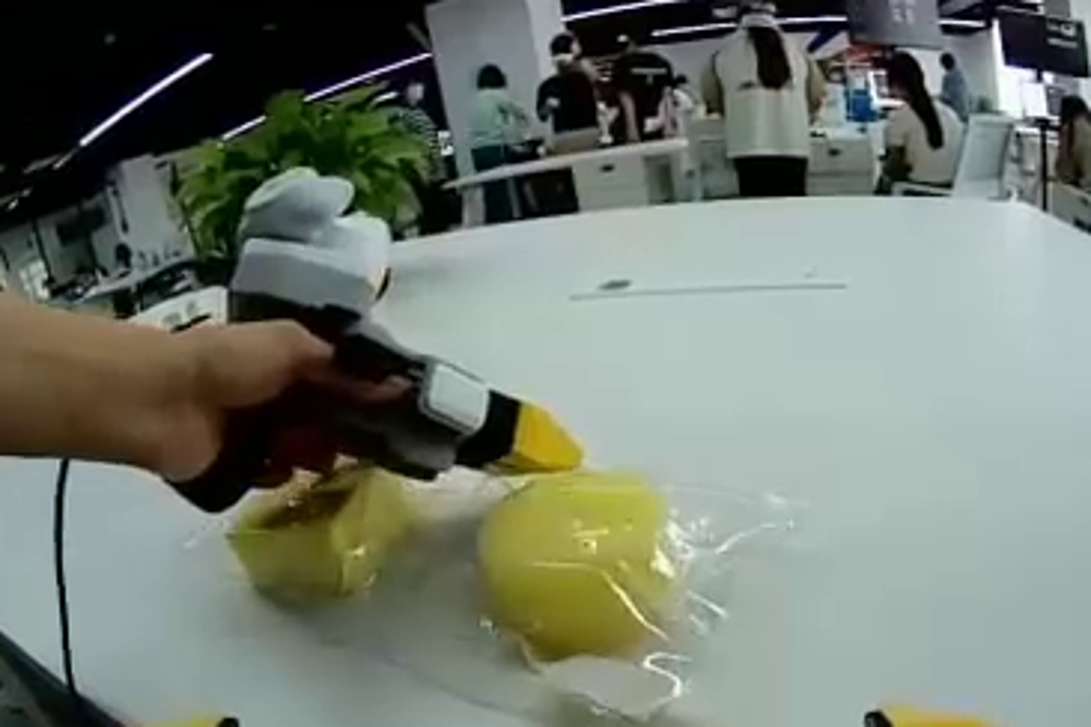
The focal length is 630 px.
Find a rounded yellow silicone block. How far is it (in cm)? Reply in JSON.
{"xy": [579, 564], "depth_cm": 22.1}
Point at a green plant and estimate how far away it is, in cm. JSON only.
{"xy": [347, 138], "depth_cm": 75.6}
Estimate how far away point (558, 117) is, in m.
4.001
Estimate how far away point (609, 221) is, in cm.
104.6
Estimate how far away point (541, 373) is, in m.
0.485
